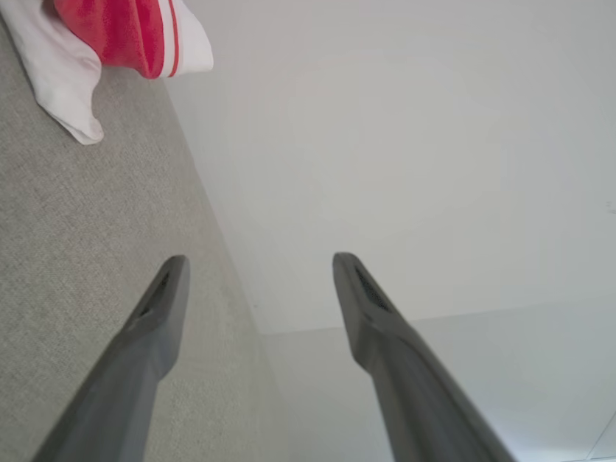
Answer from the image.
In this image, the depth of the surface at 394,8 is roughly 470 mm.
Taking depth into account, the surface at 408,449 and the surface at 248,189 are 586 mm apart.
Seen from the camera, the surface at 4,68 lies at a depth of 149 mm.
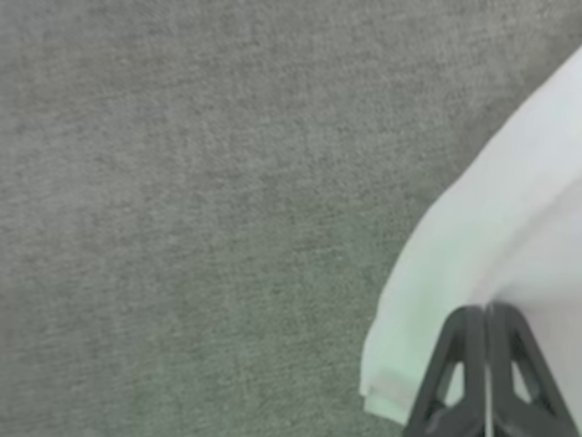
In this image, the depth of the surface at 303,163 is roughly 159 mm.
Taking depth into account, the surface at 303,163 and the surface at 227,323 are 43 mm apart.
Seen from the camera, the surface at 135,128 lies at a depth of 170 mm.
